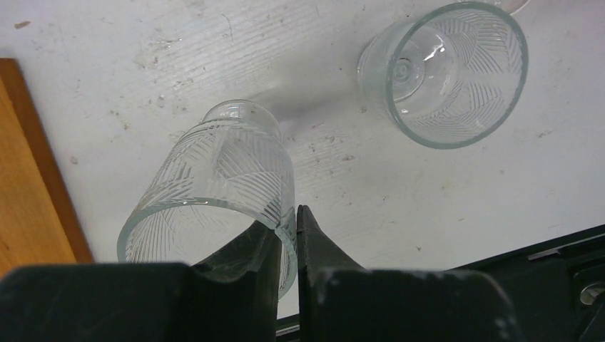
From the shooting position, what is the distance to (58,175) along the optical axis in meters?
0.274

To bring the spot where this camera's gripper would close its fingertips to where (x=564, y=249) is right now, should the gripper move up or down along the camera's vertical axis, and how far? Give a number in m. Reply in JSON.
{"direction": "down", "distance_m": 0.061}

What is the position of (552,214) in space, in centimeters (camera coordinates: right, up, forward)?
(25.0, -3.9, 30.3)

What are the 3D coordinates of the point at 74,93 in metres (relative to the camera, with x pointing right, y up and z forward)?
(-0.187, 0.067, 0.253)

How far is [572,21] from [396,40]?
0.652 feet

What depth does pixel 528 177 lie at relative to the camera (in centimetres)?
28.8

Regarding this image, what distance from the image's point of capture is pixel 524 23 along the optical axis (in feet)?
0.784

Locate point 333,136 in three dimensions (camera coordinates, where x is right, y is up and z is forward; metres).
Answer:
(0.029, 0.034, 0.270)

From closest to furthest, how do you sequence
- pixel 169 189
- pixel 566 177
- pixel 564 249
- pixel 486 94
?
pixel 169 189 → pixel 486 94 → pixel 566 177 → pixel 564 249

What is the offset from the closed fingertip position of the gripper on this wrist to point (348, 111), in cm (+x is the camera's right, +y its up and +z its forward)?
(4.6, 7.1, 11.3)

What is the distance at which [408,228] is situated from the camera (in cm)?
30.6

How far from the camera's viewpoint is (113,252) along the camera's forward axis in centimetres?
31.0

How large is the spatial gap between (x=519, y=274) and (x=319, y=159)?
0.258 m

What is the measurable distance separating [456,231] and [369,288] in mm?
318

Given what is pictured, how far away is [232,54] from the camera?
0.244 m

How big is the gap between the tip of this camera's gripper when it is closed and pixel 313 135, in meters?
0.132

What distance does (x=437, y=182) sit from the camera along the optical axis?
0.288 meters

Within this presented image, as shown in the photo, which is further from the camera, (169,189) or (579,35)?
(579,35)

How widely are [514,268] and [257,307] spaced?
1.204 feet

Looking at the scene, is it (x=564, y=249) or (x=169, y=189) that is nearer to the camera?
(x=169, y=189)

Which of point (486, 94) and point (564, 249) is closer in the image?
point (486, 94)

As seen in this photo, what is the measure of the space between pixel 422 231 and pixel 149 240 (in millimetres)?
262

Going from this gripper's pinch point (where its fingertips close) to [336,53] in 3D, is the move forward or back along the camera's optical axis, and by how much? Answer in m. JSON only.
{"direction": "forward", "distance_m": 0.095}

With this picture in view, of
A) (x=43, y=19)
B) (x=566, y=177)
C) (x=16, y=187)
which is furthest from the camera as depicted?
(x=566, y=177)

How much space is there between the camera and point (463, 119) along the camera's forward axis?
17.0cm

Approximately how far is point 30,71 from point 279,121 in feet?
0.669

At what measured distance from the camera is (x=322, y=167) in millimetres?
280
